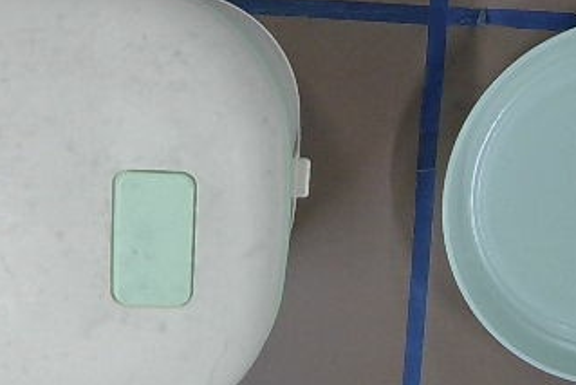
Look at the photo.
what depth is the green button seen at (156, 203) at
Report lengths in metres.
0.268 metres or so.

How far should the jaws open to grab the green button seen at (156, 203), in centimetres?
That'd be about 2.6 centimetres.

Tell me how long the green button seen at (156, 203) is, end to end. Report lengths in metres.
Maybe 0.044 metres.

